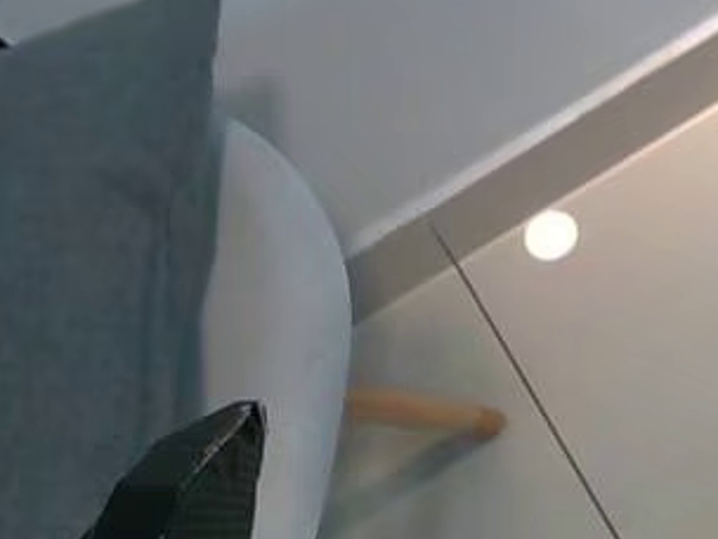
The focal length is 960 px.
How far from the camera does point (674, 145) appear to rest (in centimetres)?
95.1

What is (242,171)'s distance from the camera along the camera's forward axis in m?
0.46

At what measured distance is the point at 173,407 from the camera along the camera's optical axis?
0.37m

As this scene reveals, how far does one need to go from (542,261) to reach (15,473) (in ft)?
2.23

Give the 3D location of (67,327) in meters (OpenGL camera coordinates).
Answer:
(-0.106, -0.022, -0.364)

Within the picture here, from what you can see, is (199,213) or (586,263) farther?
(586,263)

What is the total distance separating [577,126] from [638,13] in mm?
122

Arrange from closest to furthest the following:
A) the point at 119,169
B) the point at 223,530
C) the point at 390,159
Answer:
1. the point at 223,530
2. the point at 119,169
3. the point at 390,159

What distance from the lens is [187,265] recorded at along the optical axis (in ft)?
1.34

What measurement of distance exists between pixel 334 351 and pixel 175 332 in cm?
9.6

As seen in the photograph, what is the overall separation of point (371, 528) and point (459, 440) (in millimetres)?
112

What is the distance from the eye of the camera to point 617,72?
90.2 centimetres

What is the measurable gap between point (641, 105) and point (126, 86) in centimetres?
61.5

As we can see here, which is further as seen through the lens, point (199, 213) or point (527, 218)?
point (527, 218)

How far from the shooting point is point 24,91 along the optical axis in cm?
46.9

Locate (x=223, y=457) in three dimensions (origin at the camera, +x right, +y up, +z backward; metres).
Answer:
(-0.014, -0.019, -0.099)

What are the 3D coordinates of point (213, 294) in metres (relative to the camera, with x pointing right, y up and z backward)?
(-0.062, -0.011, -0.426)

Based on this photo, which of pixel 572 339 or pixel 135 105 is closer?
pixel 135 105

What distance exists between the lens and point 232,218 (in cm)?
44.7

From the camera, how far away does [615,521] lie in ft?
2.58

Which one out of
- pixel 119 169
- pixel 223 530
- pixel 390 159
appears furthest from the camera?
pixel 390 159

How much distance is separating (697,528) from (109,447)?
22.81 inches

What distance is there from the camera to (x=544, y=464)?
2.730 ft
